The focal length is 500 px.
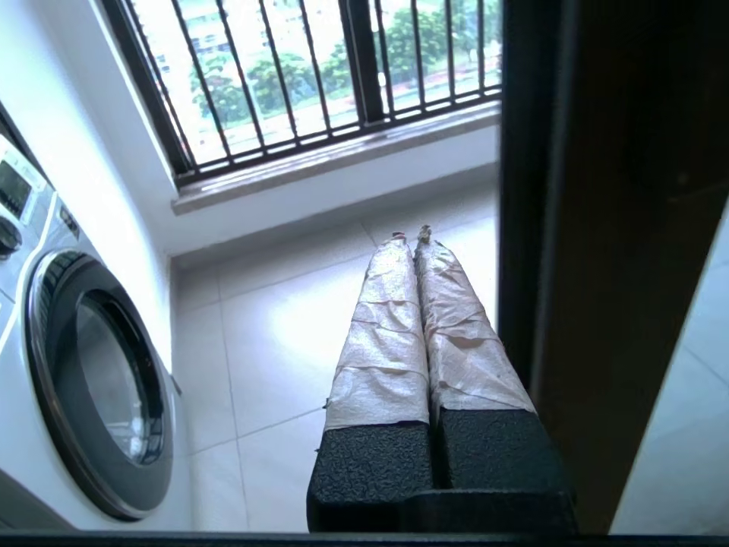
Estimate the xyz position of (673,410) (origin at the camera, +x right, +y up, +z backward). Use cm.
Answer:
(75.5, -33.6, -118.4)

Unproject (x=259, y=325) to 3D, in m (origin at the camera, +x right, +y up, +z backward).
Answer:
(-0.334, -0.165, -1.570)

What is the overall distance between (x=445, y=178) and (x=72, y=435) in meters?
1.547

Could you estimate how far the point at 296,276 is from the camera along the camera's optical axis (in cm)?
171.9

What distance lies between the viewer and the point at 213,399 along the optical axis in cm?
138.1

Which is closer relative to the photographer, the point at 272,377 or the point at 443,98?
the point at 272,377

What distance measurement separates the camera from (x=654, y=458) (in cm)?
109.7

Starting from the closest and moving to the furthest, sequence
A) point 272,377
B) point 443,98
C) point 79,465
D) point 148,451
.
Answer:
point 79,465
point 148,451
point 272,377
point 443,98

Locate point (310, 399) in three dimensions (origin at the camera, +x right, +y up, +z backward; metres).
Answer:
(-0.146, -0.345, -1.342)

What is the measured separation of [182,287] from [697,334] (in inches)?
62.95

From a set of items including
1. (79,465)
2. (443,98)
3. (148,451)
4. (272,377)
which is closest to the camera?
(79,465)

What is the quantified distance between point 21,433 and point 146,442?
39.6 cm

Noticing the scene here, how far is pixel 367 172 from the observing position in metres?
1.798

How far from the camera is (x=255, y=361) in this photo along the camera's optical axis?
1.467 m

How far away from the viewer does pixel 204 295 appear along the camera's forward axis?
169.7 centimetres

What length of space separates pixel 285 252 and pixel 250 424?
0.693m

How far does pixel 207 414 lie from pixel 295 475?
326 mm

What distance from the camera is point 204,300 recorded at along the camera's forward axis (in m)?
1.686

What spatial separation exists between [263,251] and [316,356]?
55.2 cm

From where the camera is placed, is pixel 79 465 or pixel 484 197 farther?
pixel 484 197

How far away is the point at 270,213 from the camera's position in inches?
68.50

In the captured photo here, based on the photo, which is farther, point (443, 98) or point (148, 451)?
point (443, 98)

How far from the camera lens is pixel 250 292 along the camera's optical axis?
1.689m
